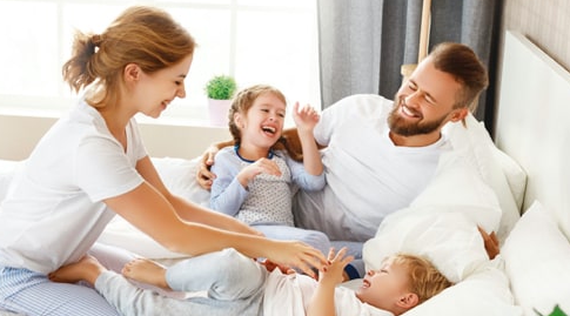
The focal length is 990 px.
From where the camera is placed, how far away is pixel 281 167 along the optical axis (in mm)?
2804

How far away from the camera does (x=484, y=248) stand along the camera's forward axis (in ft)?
7.53

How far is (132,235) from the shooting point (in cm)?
259

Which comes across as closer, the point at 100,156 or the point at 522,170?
the point at 100,156

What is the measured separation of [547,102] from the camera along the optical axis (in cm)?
257

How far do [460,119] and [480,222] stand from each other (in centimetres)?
34

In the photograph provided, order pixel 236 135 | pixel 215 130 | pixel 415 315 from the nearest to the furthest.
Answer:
1. pixel 415 315
2. pixel 236 135
3. pixel 215 130

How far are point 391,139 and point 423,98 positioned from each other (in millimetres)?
180

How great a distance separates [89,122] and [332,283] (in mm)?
598

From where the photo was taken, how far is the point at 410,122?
8.63 ft

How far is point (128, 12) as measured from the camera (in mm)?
2122

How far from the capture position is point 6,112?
411 cm

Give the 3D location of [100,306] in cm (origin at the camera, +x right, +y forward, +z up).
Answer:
(-39, 207, -31)

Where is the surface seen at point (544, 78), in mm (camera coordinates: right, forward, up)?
(678, 2609, 208)

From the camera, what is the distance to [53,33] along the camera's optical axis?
167 inches

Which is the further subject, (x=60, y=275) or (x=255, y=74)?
(x=255, y=74)

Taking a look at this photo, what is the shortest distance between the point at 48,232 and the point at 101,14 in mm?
2270

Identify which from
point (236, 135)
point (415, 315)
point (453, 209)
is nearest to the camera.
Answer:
point (415, 315)

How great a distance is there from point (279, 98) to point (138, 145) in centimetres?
64

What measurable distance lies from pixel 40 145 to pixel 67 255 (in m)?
0.25

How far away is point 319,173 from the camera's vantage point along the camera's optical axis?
280cm

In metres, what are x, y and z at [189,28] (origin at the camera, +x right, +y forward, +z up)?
(-0.41, 4.24, 0.55)

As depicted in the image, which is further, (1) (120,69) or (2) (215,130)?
(2) (215,130)
